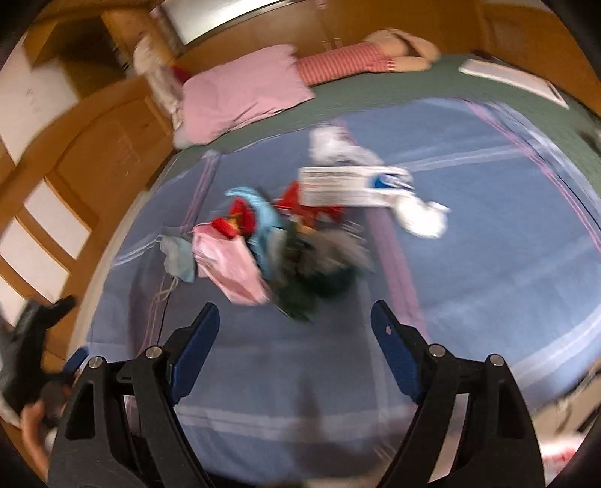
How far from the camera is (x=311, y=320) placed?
0.22 metres

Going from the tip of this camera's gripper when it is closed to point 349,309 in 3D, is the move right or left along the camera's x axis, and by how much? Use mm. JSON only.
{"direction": "right", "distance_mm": 50}

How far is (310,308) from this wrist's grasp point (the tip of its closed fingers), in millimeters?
104

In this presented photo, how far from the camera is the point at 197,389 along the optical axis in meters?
0.21

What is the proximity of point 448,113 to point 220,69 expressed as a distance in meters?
0.93

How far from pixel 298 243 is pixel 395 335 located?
0.16 m

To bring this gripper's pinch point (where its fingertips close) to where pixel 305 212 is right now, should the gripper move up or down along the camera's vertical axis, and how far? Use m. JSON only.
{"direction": "up", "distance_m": 0.075}

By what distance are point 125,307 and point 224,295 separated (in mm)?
253

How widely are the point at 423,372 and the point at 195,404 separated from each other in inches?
9.81

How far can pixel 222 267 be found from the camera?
0.26 meters

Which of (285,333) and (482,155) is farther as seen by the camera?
(482,155)

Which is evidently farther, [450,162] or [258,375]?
[450,162]

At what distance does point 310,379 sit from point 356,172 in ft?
0.77

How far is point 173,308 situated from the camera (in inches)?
11.84

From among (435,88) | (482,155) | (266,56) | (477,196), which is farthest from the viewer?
(266,56)

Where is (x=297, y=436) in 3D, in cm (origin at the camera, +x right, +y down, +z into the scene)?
(0.0, 17.1, 15.3)

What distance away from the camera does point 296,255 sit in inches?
9.08

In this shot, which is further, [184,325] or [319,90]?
[319,90]

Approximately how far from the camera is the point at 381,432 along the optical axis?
0.14 meters

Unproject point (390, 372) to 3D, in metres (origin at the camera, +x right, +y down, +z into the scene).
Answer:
(0.080, 0.111, 0.165)

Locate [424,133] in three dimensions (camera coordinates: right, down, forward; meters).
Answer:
(0.241, -0.211, 0.356)

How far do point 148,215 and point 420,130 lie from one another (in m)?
0.70

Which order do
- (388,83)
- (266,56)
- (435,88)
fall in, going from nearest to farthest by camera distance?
(435,88)
(388,83)
(266,56)

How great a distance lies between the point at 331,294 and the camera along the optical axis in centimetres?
23.4

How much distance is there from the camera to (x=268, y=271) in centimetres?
24.9

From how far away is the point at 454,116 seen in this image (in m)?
0.36

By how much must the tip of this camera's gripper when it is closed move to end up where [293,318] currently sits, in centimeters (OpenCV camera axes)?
(-0.6, 4.0, 10.2)
